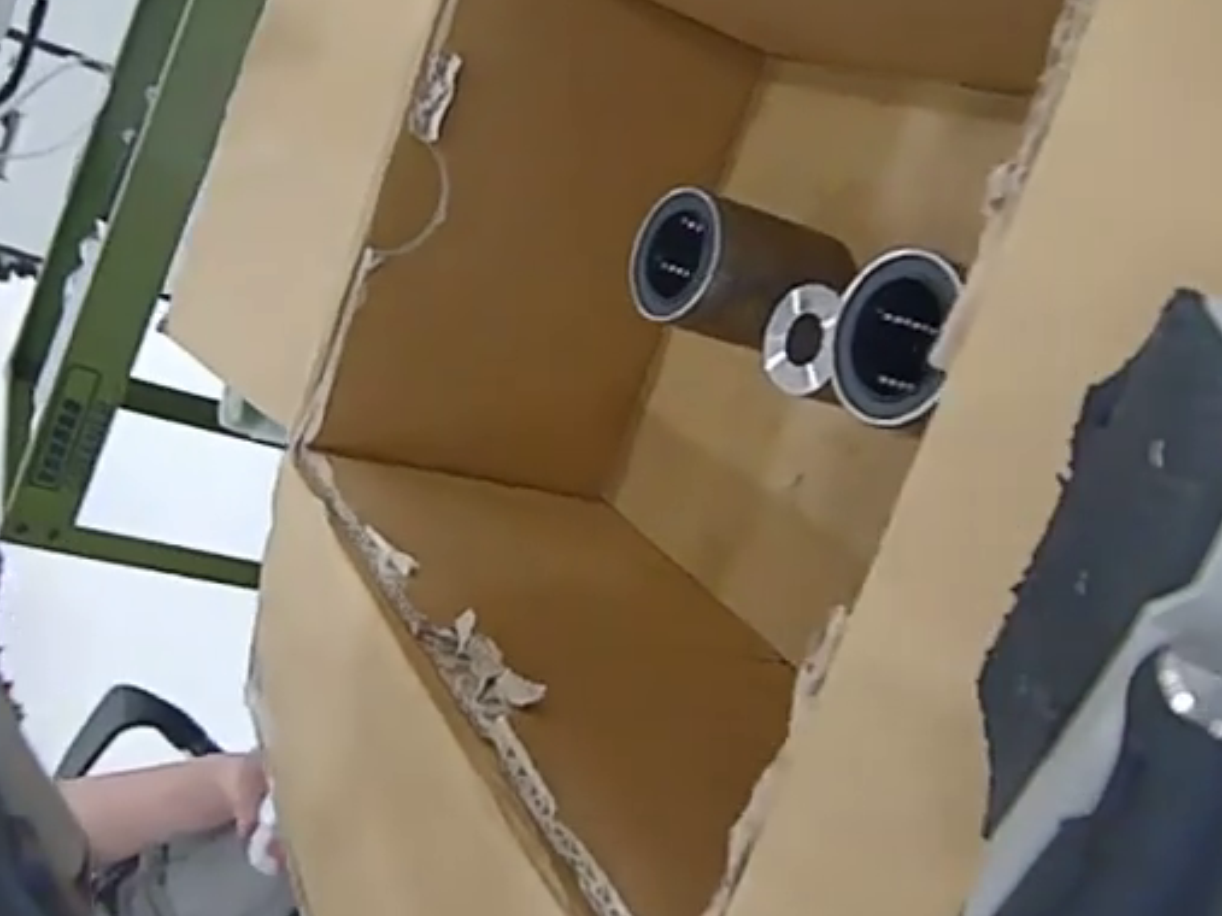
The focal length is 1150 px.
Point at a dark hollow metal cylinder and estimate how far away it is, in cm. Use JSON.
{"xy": [705, 268], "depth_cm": 40.1}
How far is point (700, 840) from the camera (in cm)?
28.2
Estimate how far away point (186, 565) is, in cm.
95.5
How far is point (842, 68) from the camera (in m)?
0.466
